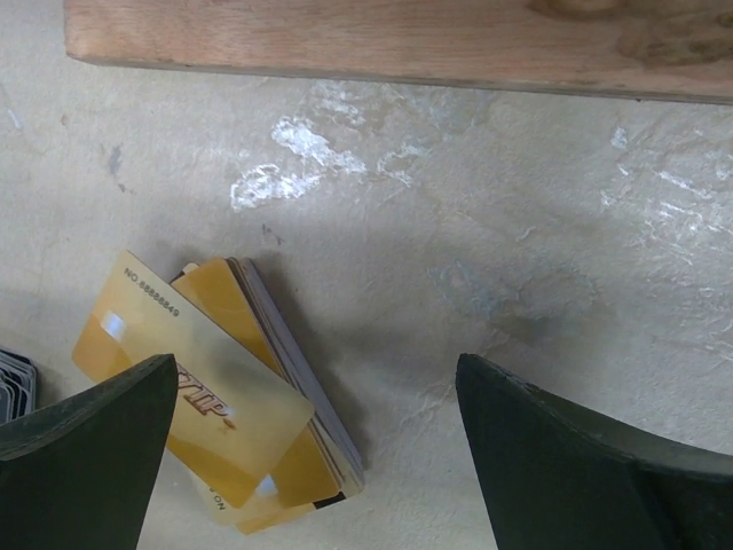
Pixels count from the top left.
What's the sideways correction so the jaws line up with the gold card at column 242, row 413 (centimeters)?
2.4 cm to the left
